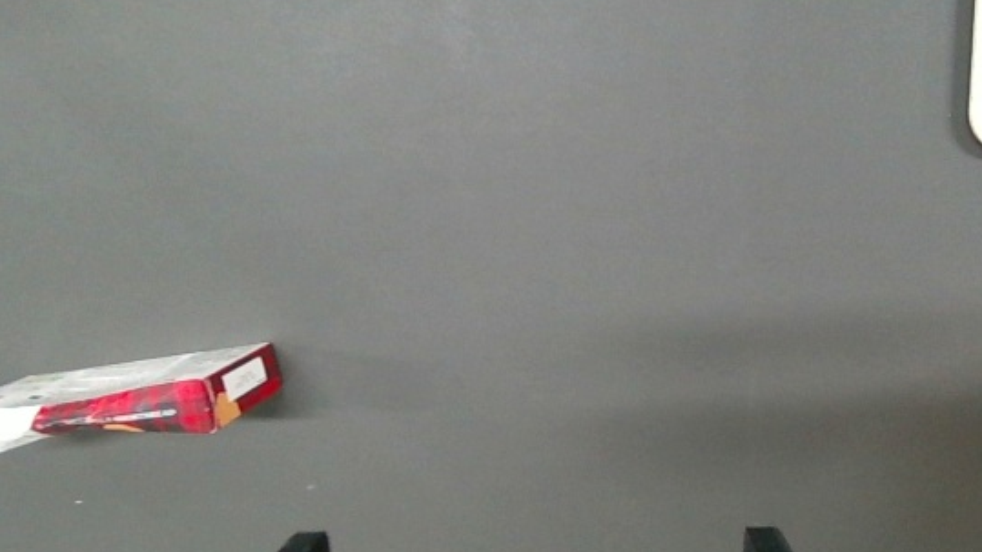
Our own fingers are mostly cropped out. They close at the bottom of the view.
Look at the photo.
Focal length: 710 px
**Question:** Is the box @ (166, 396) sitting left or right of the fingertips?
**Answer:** Left, as far as I can tell.

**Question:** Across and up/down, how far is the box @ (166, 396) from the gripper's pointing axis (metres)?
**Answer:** The gripper should go 0.279 m left and 0.062 m down.

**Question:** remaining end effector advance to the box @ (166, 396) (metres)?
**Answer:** Around 0.325 m forward.

